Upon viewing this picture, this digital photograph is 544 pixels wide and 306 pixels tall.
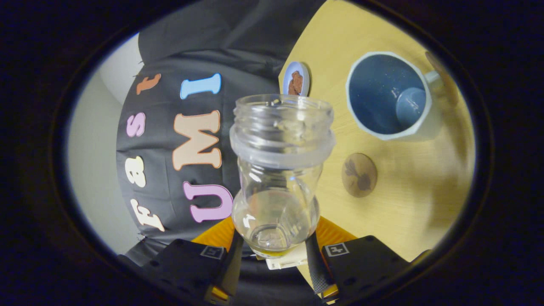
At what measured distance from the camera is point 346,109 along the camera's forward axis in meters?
0.229

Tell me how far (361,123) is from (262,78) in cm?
83.6

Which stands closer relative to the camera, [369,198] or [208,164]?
[369,198]

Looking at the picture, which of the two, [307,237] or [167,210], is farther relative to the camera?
[167,210]

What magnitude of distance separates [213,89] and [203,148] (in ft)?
1.383

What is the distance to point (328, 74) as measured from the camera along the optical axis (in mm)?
253

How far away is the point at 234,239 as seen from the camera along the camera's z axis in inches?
3.41

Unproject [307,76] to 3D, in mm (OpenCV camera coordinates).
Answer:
(88, -264, 319)

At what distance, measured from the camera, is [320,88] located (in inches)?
11.90

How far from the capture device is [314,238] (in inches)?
3.45

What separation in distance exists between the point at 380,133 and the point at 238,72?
3.027 ft

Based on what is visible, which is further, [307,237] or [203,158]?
[203,158]

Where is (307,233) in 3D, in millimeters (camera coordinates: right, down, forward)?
(24, 65, 90)

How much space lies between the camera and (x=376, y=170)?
6.83 inches

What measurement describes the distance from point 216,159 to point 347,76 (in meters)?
0.733

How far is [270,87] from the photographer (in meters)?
0.735

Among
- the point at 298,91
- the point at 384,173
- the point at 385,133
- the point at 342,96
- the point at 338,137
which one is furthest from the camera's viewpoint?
the point at 298,91

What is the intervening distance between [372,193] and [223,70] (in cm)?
101.2

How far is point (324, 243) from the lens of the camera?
79 millimetres

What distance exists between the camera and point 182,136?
2.245 feet

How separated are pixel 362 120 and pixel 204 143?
2.555 ft

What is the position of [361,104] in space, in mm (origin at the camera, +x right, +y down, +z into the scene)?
(84, -61, 108)

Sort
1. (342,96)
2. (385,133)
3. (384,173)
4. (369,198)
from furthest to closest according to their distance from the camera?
(342,96) → (369,198) → (384,173) → (385,133)
